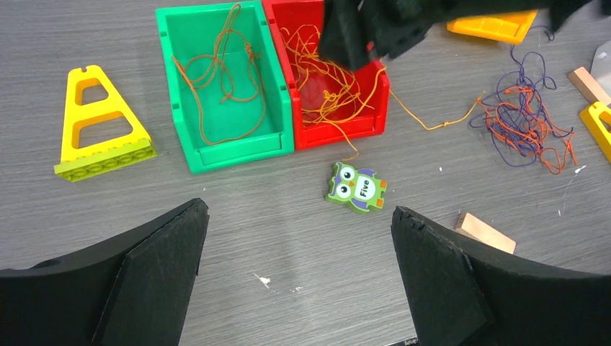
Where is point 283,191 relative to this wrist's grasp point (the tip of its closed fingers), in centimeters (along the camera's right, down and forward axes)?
(-2.4, 0.3, 23.6)

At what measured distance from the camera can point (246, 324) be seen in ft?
1.094

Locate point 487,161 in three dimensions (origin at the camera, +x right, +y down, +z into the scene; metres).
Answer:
(0.263, -0.018, 0.448)

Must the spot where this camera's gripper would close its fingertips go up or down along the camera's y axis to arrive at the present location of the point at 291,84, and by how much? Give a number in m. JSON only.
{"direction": "up", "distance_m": 0.116}

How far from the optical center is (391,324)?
1.172 feet

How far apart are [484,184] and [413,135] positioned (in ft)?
0.396

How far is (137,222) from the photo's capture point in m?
0.346

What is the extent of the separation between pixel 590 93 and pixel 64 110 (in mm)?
776

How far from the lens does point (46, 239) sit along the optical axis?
12.85 inches

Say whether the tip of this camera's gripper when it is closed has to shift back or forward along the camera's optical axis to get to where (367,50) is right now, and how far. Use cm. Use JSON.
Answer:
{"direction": "forward", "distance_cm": 11.4}

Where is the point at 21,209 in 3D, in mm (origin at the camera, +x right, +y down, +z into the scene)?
(-305, 38, 331)

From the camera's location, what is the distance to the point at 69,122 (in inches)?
13.82

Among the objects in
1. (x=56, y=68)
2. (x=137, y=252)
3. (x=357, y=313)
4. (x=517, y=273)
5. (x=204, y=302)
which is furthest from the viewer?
(x=56, y=68)

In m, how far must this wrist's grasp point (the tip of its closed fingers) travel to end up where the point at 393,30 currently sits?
0.177

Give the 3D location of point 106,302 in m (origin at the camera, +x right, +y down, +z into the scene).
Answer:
(-0.047, 0.031, 0.073)

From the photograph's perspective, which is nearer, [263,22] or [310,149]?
[263,22]

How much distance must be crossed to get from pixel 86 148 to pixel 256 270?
0.235 metres

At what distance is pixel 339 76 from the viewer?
0.440 m

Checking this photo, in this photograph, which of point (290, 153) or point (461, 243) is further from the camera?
point (290, 153)

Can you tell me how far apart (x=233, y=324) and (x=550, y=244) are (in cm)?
42.8

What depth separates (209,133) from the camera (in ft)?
1.277

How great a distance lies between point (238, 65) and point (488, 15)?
1.042ft

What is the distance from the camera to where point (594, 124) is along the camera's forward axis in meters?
0.488

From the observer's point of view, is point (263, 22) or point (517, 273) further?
point (263, 22)

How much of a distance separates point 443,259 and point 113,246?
3.87 inches

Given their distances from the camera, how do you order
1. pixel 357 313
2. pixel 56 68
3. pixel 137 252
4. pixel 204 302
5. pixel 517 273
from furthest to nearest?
pixel 56 68, pixel 357 313, pixel 204 302, pixel 137 252, pixel 517 273

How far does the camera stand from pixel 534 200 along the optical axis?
1.444 ft
